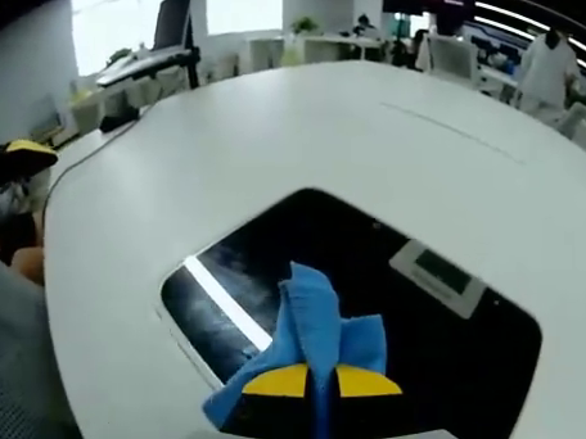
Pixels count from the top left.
What's the depth to the point at (168,270)?
18.0 cm

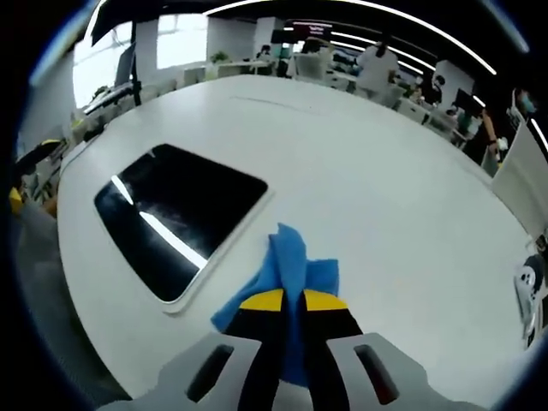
What's the depth to the point at (345,338)?
5.7 cm

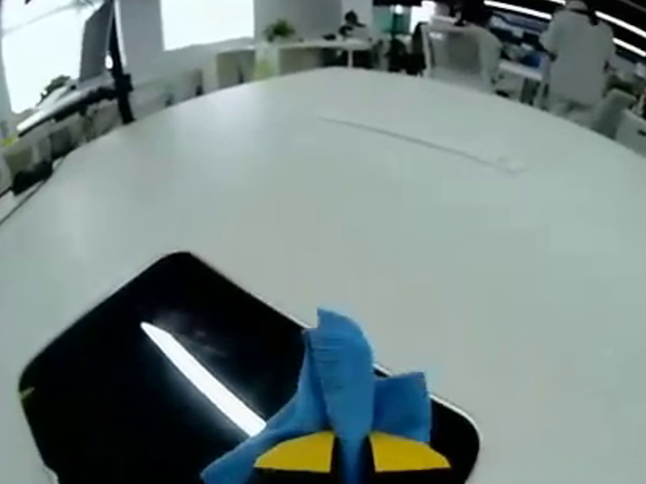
What's the depth to the point at (320,387)?
11.6 cm

